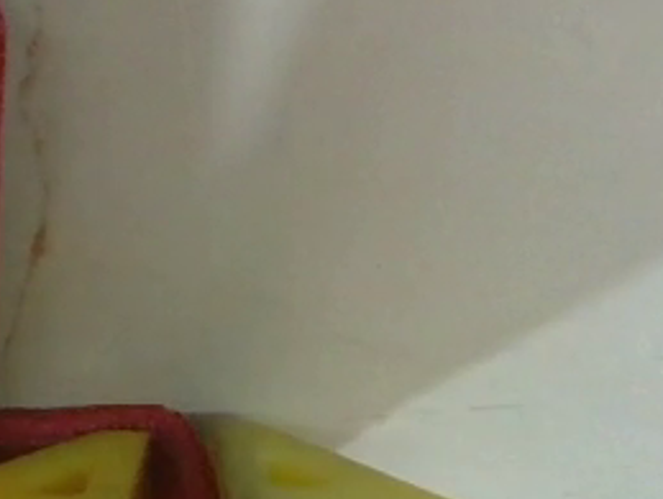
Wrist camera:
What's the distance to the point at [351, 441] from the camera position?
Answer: 3.9 inches
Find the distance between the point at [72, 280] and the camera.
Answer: 3.2 inches
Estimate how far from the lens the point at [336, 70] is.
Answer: 3.0 inches
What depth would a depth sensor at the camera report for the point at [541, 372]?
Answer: 4.0 inches
